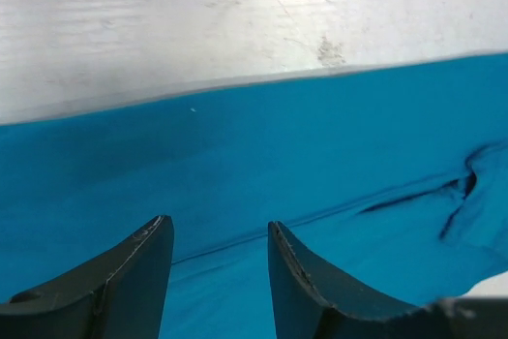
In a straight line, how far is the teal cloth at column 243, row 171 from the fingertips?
~5.8 centimeters.
